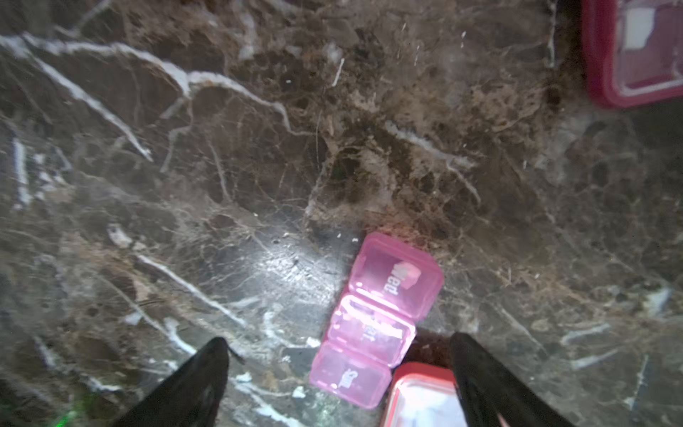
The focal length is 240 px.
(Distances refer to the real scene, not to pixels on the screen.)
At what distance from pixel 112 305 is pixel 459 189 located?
234mm

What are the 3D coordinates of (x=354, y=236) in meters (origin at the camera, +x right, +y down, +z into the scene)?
(0.008, 0.013, 0.133)

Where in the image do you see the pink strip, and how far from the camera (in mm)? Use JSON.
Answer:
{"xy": [376, 317], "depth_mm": 119}

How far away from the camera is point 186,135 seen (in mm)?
132

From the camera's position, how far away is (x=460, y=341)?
91mm

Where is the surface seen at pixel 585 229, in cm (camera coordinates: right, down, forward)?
(12.1, 0.8, 11.7)

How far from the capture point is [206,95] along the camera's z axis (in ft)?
0.413

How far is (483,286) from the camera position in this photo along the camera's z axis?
0.427ft

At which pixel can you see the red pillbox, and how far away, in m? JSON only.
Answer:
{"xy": [421, 396], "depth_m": 0.132}

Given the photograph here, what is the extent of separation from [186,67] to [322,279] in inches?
5.10

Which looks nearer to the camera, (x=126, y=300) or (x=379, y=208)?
(x=379, y=208)

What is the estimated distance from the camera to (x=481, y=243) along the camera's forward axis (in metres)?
0.125

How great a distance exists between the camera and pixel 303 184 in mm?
130

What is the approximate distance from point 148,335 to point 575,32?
287mm

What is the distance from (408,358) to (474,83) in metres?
0.145

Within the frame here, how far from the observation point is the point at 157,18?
121 millimetres

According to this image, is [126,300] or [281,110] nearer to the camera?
[281,110]

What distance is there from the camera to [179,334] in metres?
0.164

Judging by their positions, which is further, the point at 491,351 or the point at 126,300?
the point at 126,300
